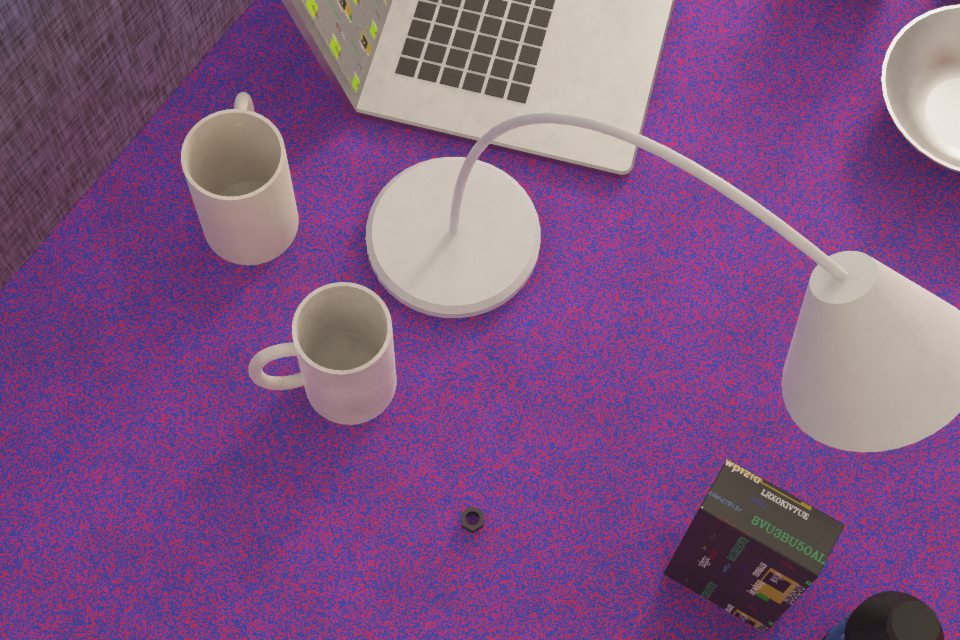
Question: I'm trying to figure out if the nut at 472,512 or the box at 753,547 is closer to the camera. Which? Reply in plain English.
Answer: It's the box.

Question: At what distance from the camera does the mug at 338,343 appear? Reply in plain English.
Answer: 1.183 metres.

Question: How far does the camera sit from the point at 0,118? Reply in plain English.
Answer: Roughly 1.292 metres from the viewpoint.

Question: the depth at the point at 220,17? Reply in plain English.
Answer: Depth: 1.538 metres.

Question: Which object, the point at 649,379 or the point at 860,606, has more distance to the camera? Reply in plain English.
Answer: I'd go with the point at 649,379.

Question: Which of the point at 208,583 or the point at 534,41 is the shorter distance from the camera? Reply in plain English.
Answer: The point at 208,583 is closer to the camera.

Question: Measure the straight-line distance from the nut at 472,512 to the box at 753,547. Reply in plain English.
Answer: Straight line: 0.242 metres.

